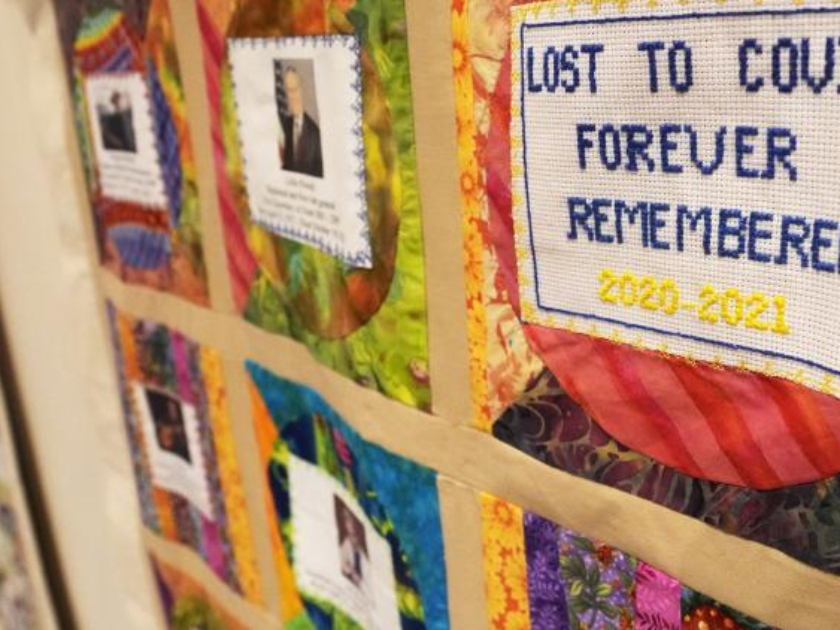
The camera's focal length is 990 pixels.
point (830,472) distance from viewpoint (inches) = 11.9
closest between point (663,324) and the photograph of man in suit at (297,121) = point (663,324)
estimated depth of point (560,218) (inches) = 13.8
